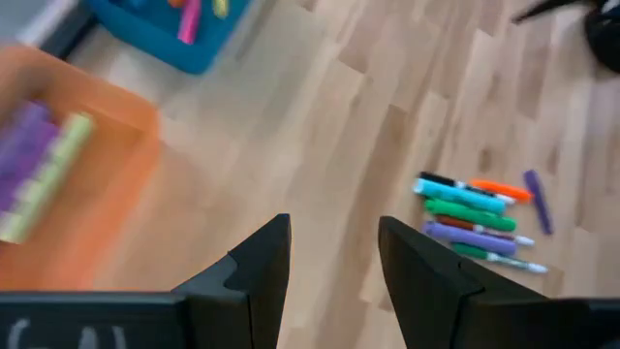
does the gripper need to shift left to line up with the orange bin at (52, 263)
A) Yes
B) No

A) Yes

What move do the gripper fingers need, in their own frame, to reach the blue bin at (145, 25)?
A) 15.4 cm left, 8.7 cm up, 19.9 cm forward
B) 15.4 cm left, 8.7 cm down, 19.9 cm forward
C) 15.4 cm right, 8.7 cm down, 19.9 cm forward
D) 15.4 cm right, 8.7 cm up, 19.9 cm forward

A) 15.4 cm left, 8.7 cm up, 19.9 cm forward

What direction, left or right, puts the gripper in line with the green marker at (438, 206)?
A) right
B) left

A) right

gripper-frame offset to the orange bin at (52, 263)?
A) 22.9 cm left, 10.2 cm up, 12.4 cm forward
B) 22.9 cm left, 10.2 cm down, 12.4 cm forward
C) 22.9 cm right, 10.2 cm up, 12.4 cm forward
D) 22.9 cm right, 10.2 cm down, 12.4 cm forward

B) 22.9 cm left, 10.2 cm down, 12.4 cm forward

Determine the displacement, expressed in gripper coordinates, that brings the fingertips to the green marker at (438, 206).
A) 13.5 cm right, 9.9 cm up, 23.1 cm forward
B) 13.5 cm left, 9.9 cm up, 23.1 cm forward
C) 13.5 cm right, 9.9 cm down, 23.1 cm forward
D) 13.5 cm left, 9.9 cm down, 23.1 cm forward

C) 13.5 cm right, 9.9 cm down, 23.1 cm forward

